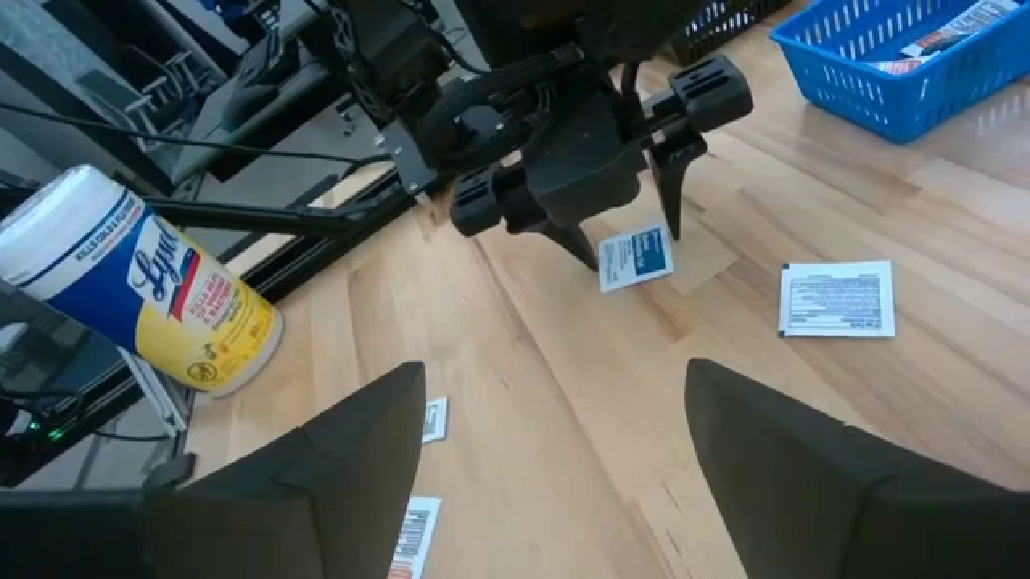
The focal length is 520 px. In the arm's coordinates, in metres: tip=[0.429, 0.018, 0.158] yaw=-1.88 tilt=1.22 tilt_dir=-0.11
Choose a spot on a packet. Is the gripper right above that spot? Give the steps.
Packet: pixel (634, 256)
Spot straight below the gripper: below the picture
Offset right in the picture ≈ -0.002 m
Offset up in the picture ≈ 0.210 m
Picture right, in the arm's axes = (cos(yaw), sin(yaw)) = (cos(-1.88), sin(-1.88)) = (-0.304, -0.953)
Picture up, in the arm's axes = (-sin(yaw), cos(yaw)) = (0.953, -0.304)
Move = offset right × picture right + offset up × picture up = -0.002 × (-0.304, -0.953) + 0.210 × (0.953, -0.304) = (0.201, -0.062) m
New position = tip + move = (0.429, 0.018) + (0.201, -0.062) = (0.630, -0.044) m
Length of the move = √(0.201² + (-0.062)²) = 0.210 m
Lined up (within 0.02 m)? 0.210 ≥ 0.02, so no
